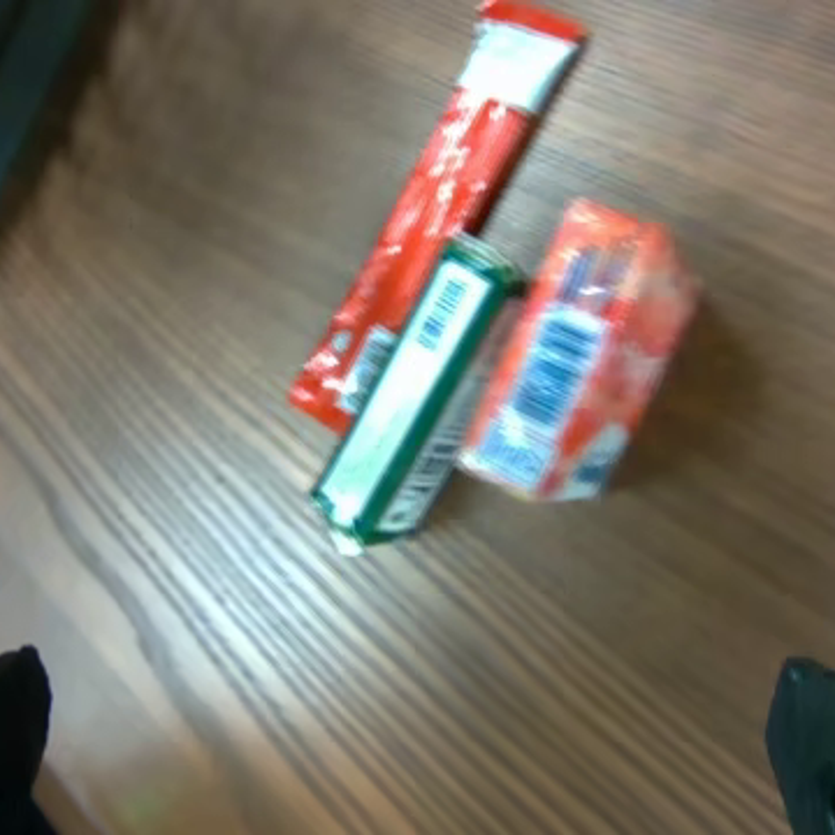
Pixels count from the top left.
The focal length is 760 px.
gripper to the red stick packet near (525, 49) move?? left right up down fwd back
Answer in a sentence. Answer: You'd move 3.6 centimeters right, 7.8 centimeters up and 19.6 centimeters forward.
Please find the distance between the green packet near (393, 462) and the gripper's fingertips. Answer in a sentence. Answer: It's 13.5 centimeters.
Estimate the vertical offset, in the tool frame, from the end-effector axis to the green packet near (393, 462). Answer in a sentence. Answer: The up/down move of the end effector in its own frame that lines it up with the green packet near (393, 462) is 3.7 centimeters down.
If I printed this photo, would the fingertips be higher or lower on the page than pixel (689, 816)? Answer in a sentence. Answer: The fingertips are higher in the photo.
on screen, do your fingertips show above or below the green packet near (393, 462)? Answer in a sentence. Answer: The fingertips appear below the green packet near (393, 462) in the image.
